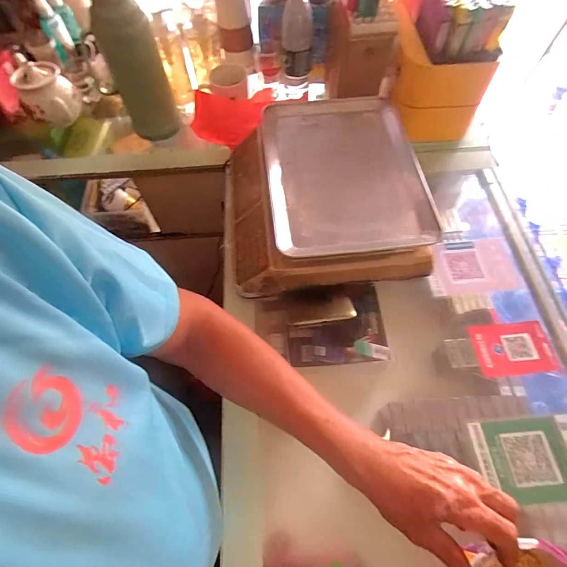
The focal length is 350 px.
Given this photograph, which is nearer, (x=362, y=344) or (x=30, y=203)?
(x=30, y=203)

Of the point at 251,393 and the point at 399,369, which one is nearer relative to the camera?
the point at 251,393

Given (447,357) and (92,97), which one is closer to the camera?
(447,357)

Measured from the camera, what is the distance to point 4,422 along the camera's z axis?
173 millimetres

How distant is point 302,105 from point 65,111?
0.49 m

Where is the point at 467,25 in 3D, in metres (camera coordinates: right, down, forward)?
(0.301, -0.421, 0.568)

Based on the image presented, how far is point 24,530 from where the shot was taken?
0.17 m

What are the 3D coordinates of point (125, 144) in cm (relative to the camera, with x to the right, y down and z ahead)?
(-44.2, -39.0, 98.1)

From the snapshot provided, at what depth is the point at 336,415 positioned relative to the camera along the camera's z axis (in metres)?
0.38

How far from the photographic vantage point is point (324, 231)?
786mm

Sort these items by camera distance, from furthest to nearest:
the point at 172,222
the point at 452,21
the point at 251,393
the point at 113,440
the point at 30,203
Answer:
1. the point at 172,222
2. the point at 452,21
3. the point at 251,393
4. the point at 113,440
5. the point at 30,203

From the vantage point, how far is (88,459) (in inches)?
8.19

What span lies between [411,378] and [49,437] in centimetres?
74.8

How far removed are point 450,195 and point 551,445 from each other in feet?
1.73

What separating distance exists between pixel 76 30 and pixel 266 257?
825 mm

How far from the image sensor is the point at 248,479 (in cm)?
61.8

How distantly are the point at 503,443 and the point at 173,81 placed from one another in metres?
0.90

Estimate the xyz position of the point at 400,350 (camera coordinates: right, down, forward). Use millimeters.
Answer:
(268, 152, 811)

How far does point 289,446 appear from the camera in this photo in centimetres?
61.6

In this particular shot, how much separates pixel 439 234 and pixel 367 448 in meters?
0.30

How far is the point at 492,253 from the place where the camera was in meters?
0.61

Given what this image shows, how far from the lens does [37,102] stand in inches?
27.45

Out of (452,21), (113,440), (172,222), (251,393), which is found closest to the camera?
(113,440)
